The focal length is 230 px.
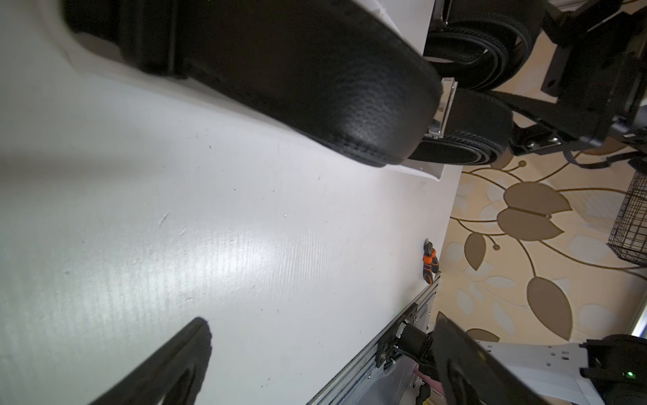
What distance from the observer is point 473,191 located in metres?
0.695

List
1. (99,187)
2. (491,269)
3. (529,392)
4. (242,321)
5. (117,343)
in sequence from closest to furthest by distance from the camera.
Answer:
(529,392) → (99,187) → (117,343) → (242,321) → (491,269)

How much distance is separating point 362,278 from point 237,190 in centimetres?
26.0

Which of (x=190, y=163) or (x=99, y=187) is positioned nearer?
(x=99, y=187)

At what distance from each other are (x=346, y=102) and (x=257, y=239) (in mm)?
160

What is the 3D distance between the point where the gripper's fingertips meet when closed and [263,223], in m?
0.123

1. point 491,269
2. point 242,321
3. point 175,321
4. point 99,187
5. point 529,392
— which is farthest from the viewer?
point 491,269

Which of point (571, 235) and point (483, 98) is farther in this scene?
point (571, 235)

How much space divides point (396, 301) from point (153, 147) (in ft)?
1.720

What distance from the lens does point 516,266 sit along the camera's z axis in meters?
0.638

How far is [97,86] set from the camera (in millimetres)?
111

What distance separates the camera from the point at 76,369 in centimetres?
13.2

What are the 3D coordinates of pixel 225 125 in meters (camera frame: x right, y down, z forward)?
(-0.068, -0.050, 0.159)

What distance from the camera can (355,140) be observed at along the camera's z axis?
0.075 metres

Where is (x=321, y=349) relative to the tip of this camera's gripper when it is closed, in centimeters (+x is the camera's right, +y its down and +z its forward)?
(-0.1, 15.0, 23.2)

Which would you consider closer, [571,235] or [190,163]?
[190,163]

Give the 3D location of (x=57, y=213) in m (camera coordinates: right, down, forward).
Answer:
(-0.132, 0.006, 0.112)

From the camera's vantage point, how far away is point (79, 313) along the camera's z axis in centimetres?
12.7

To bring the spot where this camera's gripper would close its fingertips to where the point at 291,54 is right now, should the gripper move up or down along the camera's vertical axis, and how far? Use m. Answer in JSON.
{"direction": "up", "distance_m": 0.088}

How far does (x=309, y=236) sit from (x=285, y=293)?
6.2cm

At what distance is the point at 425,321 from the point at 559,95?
2.365 ft

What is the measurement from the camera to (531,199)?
60.5cm

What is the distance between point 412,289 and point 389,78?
60.5 centimetres

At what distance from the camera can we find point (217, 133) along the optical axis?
156 mm

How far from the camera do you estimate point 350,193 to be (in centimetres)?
28.5

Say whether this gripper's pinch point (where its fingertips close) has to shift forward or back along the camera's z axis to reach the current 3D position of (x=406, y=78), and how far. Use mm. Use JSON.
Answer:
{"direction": "back", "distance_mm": 23}

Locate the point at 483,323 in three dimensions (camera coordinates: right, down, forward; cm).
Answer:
(50.3, 35.6, 70.2)
